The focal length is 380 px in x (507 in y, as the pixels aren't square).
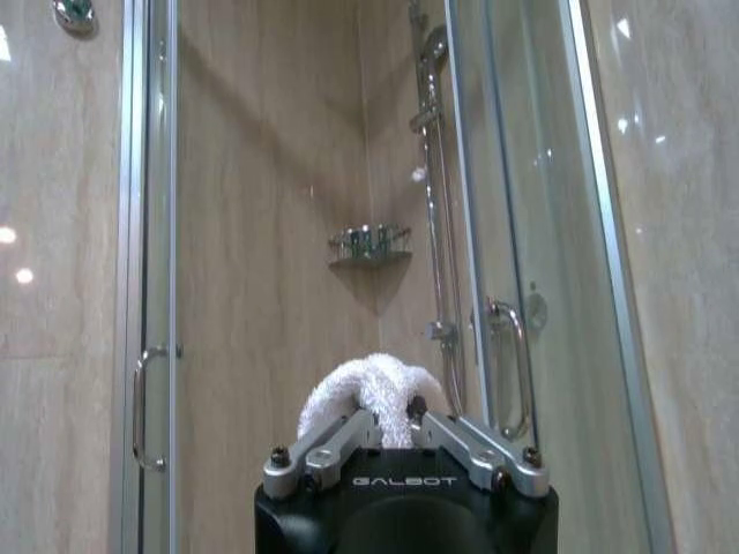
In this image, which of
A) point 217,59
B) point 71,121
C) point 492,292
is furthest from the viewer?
point 217,59

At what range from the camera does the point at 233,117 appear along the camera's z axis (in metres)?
1.22

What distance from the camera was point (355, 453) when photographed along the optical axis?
5.83 inches

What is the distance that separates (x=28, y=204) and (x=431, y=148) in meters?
1.09

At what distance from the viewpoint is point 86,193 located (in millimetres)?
954

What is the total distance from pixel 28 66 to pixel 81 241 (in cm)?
34.5

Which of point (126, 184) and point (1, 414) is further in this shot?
point (126, 184)

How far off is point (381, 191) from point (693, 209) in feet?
3.15

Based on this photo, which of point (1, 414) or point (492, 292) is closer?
point (492, 292)

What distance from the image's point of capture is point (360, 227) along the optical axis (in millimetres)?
1386

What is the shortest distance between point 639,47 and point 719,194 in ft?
0.91

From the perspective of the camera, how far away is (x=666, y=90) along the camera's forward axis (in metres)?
0.75

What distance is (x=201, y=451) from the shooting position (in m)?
1.01

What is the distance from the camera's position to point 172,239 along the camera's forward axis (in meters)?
0.66

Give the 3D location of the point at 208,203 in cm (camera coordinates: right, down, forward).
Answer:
(-50.5, -17.5, 113.2)

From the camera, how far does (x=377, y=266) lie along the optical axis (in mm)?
1432

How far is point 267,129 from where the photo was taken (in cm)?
128.0

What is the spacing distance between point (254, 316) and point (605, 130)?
98.8 centimetres

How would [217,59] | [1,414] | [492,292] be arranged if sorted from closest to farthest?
[492,292] < [1,414] < [217,59]

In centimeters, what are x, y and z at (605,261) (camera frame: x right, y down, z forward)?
(48.3, -3.2, 80.1)

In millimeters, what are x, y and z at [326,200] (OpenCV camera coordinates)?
(-184, -223, 1386)

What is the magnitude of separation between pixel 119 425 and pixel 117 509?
13.8 centimetres

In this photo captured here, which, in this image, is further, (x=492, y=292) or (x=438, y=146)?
(x=438, y=146)
